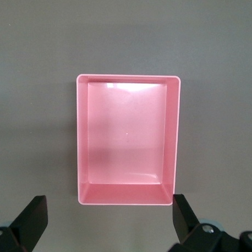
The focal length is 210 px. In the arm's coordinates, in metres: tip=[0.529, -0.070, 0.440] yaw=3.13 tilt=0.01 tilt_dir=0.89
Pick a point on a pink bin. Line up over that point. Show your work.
Pink bin: at (127, 139)
Spot straight below the gripper: (119, 122)
Offset right in the image ≈ 0.023 m
Offset up in the image ≈ -0.049 m
Image right, in the arm's axes = (cos(yaw), sin(yaw)) = (cos(3.13), sin(3.13)) = (-1.000, 0.012)
Image up, in the arm's axes = (-sin(yaw), cos(yaw)) = (-0.012, -1.000)
Move = offset right * image right + offset up * image up = 0.023 * (-1.000, 0.012) + (-0.049) * (-0.012, -1.000) = (-0.022, 0.049) m
New position = tip + move = (0.529, -0.070) + (-0.022, 0.049) = (0.507, -0.021) m
Length of the move = sqrt((-0.022)^2 + 0.049^2) = 0.054 m
Lined up before moving (within 0.02 m)? 0.054 >= 0.02, so no
